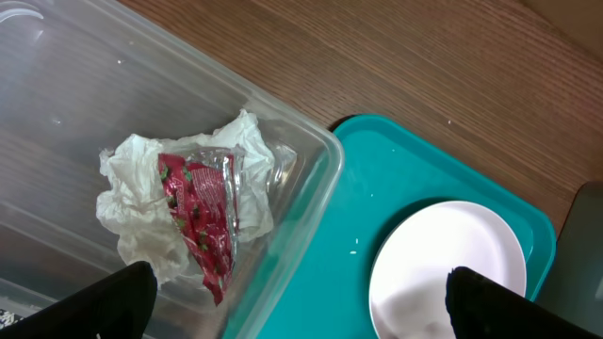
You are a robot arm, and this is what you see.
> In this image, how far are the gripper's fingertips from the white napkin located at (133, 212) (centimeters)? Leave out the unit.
20.3
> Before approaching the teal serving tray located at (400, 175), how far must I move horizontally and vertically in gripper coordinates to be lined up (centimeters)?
10.6 right, then 7.7 down
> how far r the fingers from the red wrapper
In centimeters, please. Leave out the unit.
16.4
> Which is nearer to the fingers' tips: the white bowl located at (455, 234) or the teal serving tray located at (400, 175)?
teal serving tray
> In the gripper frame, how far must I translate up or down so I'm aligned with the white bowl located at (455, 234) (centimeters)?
14.1 down
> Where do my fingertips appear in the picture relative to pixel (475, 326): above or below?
above
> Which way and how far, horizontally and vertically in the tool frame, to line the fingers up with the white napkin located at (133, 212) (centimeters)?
13.7 left, then 6.7 down
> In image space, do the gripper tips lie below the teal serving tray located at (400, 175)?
yes
